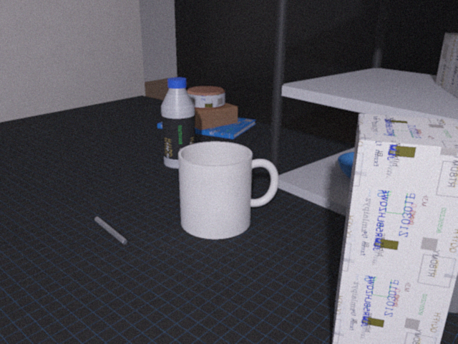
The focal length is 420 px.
The spot at pixel (197, 7) sits 1230 millimeters from the camera.
Taking the mug near (219, 188) as the reference, the can near (207, 97) is farther away by 410 millimeters.
Between the bottle near (177, 121) and the spot at pixel (436, 286), the nearer to the camera turns out to be the spot at pixel (436, 286).
Of the spot at pixel (371, 170) and the spot at pixel (89, 168), the camera is closer to the spot at pixel (371, 170).
Along the camera's viewing axis, the spot at pixel (419, 249) is 280 millimeters out.
Of the spot at pixel (359, 313) and the spot at pixel (168, 334), the one sitting further away is the spot at pixel (168, 334).
The real-world distance between the can near (207, 97) and the bottle near (177, 121) is approximately 222 millimeters.
The actual distance between the spot at pixel (359, 313) and the mug near (219, 188) is close to 219 millimeters.
